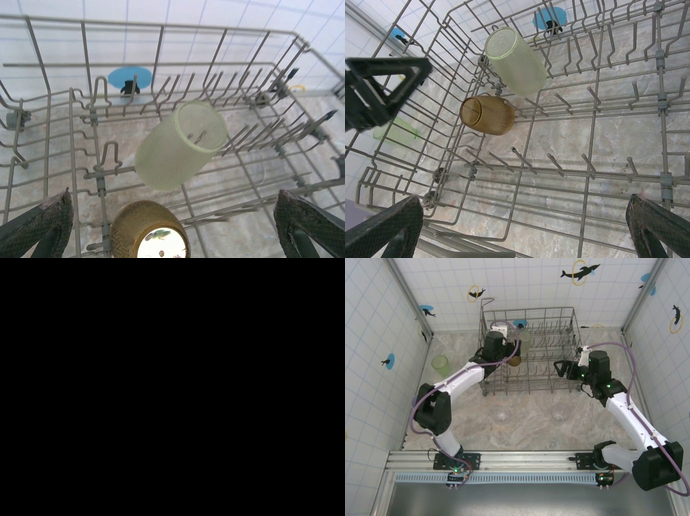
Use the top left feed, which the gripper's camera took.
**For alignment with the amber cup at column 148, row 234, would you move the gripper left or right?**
Left.

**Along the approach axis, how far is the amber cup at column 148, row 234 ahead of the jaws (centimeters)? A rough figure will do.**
4cm.

